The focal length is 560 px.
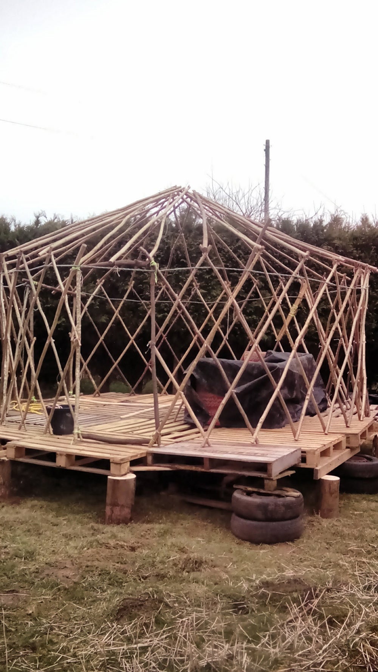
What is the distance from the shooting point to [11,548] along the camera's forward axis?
367cm

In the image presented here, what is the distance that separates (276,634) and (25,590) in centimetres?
140

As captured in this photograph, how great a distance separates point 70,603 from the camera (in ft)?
9.69

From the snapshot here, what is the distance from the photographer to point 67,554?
11.8 ft

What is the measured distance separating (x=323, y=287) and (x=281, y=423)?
152 centimetres

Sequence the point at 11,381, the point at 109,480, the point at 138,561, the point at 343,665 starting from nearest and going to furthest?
the point at 343,665 → the point at 138,561 → the point at 109,480 → the point at 11,381

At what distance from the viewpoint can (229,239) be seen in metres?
9.80

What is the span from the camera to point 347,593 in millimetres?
3113

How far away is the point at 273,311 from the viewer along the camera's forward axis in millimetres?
5129

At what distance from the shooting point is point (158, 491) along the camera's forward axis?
5047 mm

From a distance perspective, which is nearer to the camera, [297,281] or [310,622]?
[310,622]

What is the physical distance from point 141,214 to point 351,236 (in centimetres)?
458

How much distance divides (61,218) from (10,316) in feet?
14.2

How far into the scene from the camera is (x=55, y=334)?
9.80 m

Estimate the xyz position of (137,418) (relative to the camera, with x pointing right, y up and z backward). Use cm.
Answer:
(-59, -96, -647)

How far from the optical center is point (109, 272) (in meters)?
6.88

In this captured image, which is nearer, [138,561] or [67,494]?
[138,561]

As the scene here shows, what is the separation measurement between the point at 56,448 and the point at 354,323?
12.0 ft

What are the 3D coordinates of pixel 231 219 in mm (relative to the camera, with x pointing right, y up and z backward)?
(559, 1514, -7277)

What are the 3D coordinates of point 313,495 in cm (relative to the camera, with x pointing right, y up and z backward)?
(113, -144, -507)

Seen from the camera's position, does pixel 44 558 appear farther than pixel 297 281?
No

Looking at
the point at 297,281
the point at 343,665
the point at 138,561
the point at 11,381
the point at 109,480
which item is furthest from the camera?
the point at 297,281

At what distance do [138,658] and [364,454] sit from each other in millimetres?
4090
